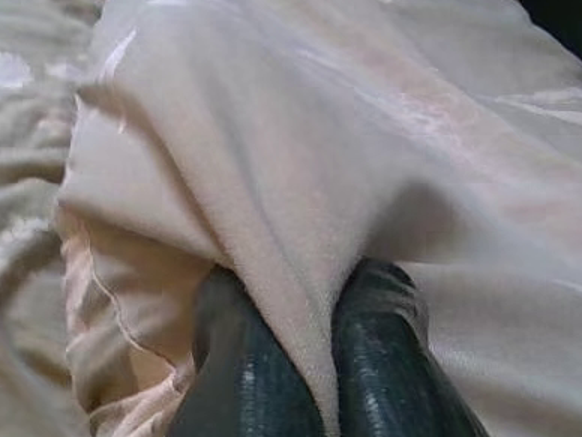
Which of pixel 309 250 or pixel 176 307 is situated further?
pixel 176 307

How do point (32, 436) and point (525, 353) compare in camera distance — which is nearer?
point (525, 353)

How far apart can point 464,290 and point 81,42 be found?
0.463m

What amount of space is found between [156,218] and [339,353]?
53 millimetres

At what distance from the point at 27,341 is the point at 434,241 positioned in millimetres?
281

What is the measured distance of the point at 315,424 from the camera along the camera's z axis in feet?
0.194

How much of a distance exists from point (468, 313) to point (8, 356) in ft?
0.938

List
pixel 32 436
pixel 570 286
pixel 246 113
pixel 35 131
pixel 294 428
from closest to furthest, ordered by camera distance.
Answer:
1. pixel 294 428
2. pixel 246 113
3. pixel 570 286
4. pixel 32 436
5. pixel 35 131

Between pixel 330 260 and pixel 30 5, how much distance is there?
51.2 cm

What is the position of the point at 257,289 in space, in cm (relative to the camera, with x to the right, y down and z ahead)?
(-0.4, 0.9, 7.3)

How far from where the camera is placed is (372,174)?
0.105 m

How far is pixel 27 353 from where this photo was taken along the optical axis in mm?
326

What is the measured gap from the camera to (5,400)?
30.8 cm

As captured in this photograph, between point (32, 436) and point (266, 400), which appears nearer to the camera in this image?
point (266, 400)

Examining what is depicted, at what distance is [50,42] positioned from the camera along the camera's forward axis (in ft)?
1.599

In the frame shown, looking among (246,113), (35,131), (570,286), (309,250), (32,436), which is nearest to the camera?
(309,250)

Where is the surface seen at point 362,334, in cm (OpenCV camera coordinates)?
(0.8, 1.3, 6.8)

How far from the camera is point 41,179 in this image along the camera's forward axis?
40.1cm

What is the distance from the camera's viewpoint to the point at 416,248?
114 mm

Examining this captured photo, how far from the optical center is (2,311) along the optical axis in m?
0.333

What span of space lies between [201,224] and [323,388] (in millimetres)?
39

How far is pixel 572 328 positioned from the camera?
11.7 centimetres

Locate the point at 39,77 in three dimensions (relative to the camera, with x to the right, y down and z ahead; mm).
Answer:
(-193, -108, 461)
